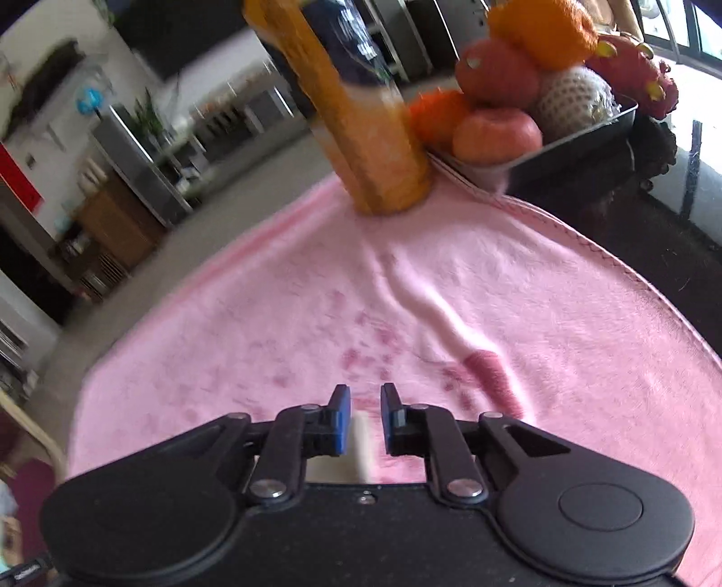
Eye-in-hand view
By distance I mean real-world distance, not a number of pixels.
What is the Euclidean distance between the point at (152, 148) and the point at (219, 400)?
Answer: about 2.135 m
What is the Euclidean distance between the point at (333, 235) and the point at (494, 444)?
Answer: about 0.284 m
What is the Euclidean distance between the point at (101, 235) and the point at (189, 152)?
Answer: about 0.801 m
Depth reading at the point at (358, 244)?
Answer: about 0.301 m
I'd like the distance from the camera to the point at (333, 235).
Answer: about 0.328 m
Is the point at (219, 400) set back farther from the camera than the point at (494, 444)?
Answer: yes
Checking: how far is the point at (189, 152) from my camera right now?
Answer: about 1.761 m
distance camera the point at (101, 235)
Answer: about 1.646 m
